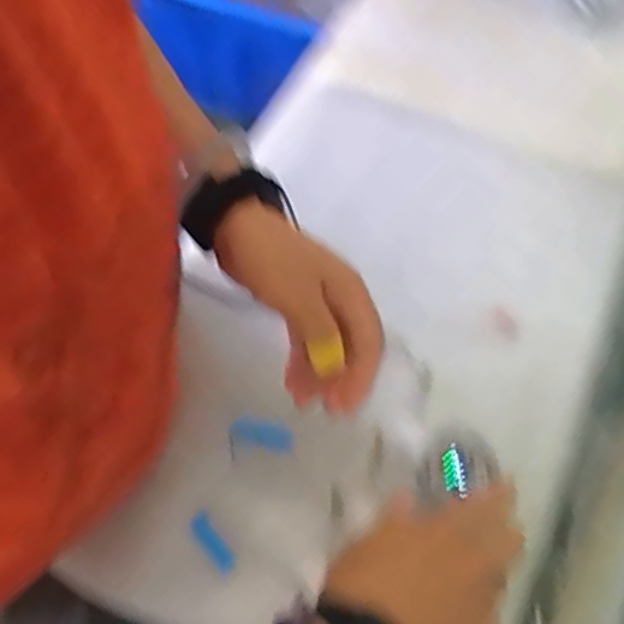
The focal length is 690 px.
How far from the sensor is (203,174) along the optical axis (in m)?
0.40

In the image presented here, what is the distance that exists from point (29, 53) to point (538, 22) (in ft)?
2.10

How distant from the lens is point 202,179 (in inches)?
15.82

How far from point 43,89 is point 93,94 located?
25 millimetres

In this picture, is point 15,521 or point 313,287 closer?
point 15,521

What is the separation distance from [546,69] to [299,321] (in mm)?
480

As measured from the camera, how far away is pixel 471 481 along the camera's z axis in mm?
482

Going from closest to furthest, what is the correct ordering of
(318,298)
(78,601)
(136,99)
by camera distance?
1. (136,99)
2. (318,298)
3. (78,601)

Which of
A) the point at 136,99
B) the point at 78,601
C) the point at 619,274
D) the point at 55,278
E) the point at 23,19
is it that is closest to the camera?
the point at 23,19

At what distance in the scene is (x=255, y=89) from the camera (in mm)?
815

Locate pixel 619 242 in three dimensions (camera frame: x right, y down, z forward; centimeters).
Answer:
(27.9, -6.4, 62.6)

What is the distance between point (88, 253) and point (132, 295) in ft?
0.11

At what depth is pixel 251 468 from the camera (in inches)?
21.24

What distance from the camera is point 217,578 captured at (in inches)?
20.26

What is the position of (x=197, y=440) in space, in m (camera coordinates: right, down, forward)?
(-0.092, 0.103, 0.557)

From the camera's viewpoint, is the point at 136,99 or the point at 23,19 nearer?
the point at 23,19

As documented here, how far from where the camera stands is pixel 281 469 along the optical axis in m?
0.54

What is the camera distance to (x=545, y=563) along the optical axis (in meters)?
0.52

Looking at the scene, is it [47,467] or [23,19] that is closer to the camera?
[23,19]

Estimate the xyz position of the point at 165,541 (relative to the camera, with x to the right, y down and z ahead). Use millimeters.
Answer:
(-112, 174, 529)

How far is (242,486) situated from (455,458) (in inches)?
6.45

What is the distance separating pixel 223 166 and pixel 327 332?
11.7 cm

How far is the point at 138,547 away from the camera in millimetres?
530
